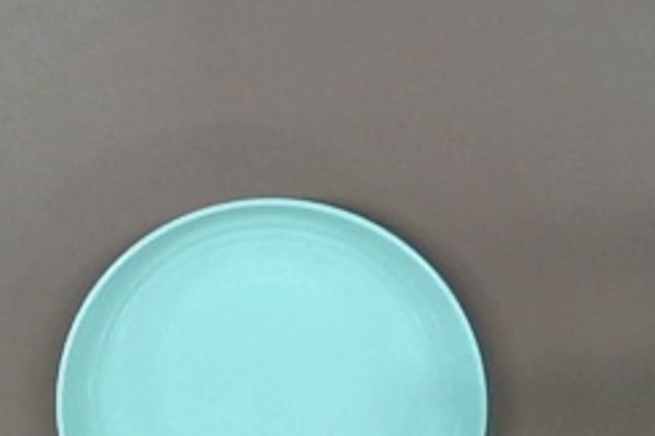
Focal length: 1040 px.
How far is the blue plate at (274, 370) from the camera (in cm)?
48.4
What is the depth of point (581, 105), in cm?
47.8
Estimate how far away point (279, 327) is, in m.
0.494
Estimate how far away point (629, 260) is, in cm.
48.8
